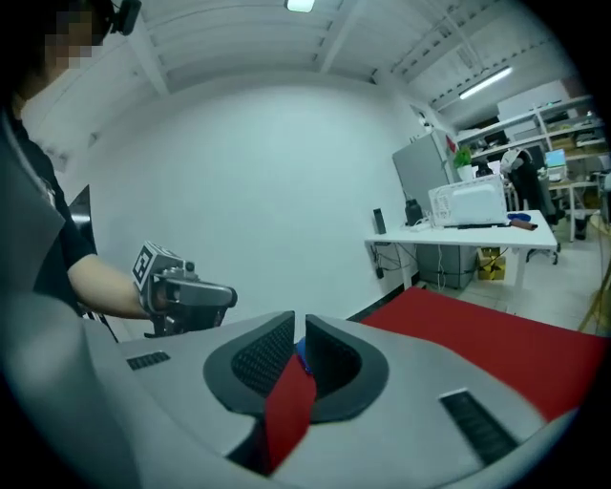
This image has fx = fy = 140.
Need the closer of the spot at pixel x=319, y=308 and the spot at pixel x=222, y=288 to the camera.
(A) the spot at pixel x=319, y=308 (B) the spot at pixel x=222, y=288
B
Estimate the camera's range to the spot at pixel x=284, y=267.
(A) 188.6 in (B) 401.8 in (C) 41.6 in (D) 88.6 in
C
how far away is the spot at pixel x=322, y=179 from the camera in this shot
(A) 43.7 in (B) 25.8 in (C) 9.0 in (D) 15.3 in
A
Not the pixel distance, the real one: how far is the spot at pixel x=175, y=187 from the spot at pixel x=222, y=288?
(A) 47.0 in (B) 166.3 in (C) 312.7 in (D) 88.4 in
A
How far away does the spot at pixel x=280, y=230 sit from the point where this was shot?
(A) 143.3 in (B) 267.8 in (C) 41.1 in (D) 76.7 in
C
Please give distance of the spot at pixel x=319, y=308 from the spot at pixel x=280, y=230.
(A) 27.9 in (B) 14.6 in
A
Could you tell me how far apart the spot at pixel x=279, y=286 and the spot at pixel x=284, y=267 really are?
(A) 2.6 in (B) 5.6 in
B
